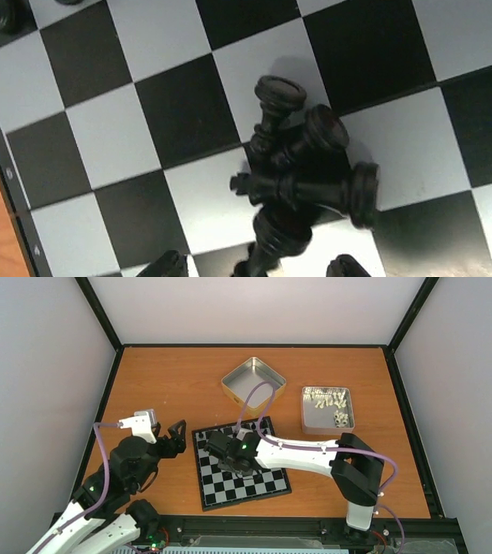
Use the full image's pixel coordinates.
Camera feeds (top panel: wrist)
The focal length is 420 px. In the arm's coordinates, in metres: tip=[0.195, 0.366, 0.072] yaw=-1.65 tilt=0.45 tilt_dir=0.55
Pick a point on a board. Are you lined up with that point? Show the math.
Board: at (449, 12)
Going straight down, the gripper lands at: (291, 225)
Offset right in the picture ≈ 0.043 m
Offset up in the picture ≈ 0.062 m
Picture right, in the arm's axes = (cos(yaw), sin(yaw)) = (cos(-1.65), sin(-1.65)) = (-0.079, -0.997)
Picture up, in the arm's axes = (-sin(yaw), cos(yaw)) = (0.997, -0.079)
Move = offset right × picture right + offset up × picture up = 0.043 × (-0.079, -0.997) + 0.062 × (0.997, -0.079) = (0.058, -0.048) m
Target = tip + move = (0.195, 0.366) + (0.058, -0.048) = (0.253, 0.318) m
Distance to move = √(0.058² + (-0.048)²) = 0.075 m
Lined up (within 0.02 m)? 0.075 ≥ 0.02, so no
